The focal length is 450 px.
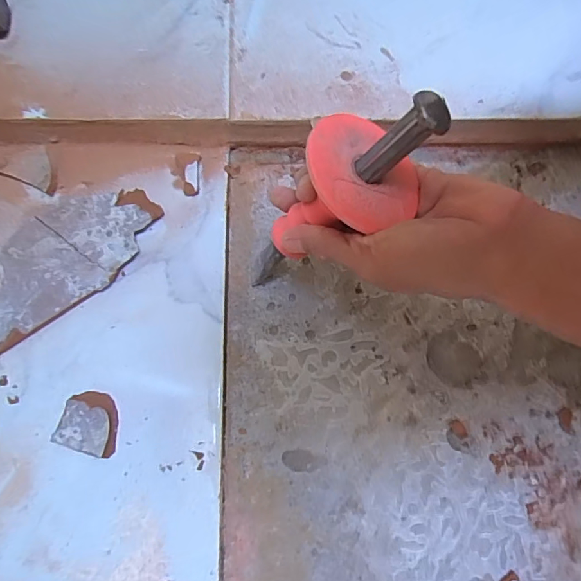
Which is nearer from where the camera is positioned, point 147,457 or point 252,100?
point 147,457

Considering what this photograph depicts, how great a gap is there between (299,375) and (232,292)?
0.090 meters

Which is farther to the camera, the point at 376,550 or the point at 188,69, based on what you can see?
the point at 188,69

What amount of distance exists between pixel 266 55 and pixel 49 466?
38.5 cm

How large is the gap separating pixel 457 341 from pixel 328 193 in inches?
8.24

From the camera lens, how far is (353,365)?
1.230ft

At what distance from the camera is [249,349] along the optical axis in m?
0.377

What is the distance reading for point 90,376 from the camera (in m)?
0.358

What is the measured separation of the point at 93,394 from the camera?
0.353m

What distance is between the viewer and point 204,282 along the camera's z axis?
0.383 meters

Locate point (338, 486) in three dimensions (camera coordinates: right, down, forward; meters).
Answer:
(0.037, 0.151, 0.349)

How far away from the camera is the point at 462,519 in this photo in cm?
34.3

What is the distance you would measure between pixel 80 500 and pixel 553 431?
368mm

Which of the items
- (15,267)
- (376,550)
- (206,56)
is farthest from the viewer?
(206,56)

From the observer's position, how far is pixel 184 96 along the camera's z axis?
39.8 centimetres

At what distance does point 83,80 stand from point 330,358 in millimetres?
323

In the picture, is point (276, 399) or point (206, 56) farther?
point (206, 56)

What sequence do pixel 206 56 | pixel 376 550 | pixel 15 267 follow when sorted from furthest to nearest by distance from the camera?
1. pixel 206 56
2. pixel 15 267
3. pixel 376 550

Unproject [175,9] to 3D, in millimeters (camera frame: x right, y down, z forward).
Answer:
(-108, -263, 425)

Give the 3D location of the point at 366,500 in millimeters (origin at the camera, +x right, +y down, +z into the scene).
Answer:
(58, 161, 346)

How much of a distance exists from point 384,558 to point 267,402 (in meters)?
0.143

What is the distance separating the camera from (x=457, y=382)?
1.225ft

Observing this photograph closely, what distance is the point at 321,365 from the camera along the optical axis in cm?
37.4
